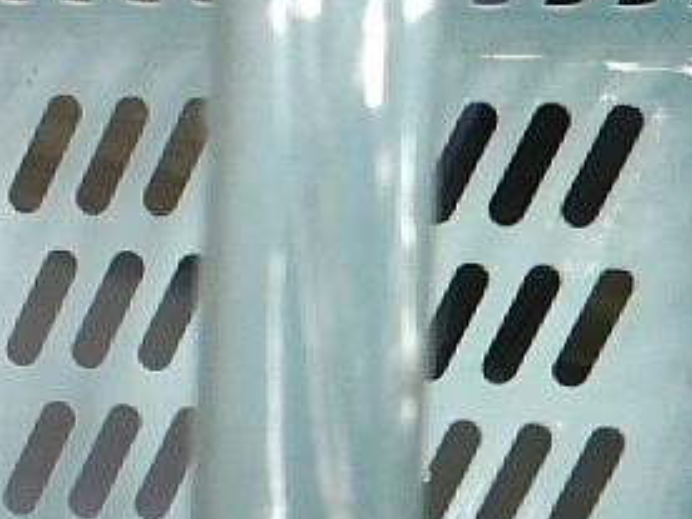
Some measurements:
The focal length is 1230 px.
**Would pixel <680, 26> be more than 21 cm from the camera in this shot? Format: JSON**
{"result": true}

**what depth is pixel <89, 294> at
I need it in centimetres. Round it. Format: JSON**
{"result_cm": 32}

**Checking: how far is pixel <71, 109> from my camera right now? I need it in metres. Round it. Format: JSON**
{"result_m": 0.32}

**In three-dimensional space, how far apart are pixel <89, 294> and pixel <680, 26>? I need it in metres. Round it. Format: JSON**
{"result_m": 0.16}

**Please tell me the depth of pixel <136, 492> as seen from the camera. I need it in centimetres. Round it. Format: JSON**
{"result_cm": 32}

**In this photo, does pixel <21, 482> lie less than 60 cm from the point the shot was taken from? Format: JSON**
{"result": true}

